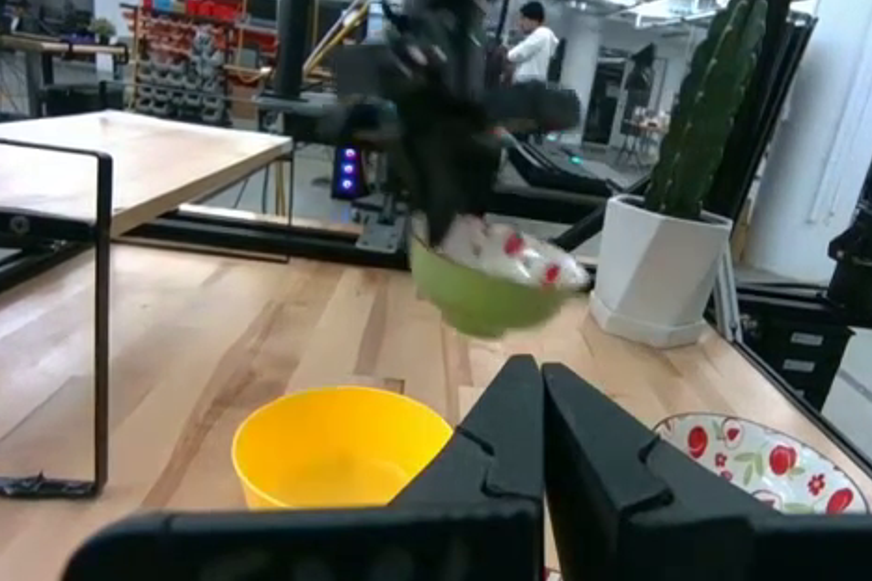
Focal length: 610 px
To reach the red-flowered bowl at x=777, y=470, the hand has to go right.
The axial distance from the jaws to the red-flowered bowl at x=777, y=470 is 22.7 centimeters.
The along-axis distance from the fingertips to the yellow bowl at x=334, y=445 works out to 24.6 centimeters.
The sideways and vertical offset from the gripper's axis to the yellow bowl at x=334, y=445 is 11.7 centimeters left and 18.7 centimeters down.
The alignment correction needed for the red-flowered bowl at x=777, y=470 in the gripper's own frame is 17.4 centimeters right and 19.2 centimeters down.
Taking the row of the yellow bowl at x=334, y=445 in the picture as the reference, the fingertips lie above it.
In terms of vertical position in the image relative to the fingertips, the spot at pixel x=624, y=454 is further down.
